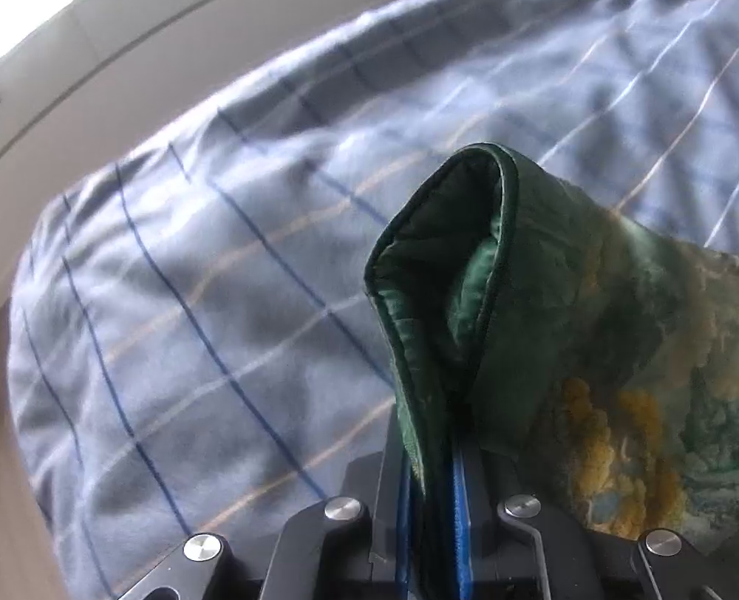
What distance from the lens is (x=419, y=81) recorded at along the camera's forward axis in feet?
0.981

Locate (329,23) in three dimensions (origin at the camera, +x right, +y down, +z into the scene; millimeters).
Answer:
(-166, -951, 1375)

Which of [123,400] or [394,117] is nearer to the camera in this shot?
[123,400]

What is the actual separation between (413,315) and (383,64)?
0.858 feet

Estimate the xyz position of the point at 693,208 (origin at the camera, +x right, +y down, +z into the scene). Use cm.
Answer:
(16.6, -4.9, 19.0)

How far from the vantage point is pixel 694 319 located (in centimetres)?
12.9

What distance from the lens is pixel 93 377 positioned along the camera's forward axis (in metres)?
0.195

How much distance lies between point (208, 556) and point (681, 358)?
0.475 ft

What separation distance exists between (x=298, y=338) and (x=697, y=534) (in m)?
0.168

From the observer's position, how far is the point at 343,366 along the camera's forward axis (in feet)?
0.590

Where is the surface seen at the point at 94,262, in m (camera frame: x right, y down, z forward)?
(-0.170, -0.022, 0.244)

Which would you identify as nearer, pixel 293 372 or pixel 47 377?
pixel 293 372

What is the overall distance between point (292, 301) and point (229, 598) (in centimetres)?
14.1

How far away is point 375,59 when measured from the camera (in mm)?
304

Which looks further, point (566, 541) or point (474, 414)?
point (474, 414)

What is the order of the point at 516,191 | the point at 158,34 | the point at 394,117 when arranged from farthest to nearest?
the point at 158,34 → the point at 394,117 → the point at 516,191

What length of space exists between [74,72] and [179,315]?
1.227 metres

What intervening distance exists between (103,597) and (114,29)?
132.6 centimetres

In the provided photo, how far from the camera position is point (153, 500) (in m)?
0.155

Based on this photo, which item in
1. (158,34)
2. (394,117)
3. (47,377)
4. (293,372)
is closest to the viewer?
(293,372)

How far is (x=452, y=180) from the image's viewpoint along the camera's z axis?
0.357 ft

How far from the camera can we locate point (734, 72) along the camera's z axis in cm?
23.1

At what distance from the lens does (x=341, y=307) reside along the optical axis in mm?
194
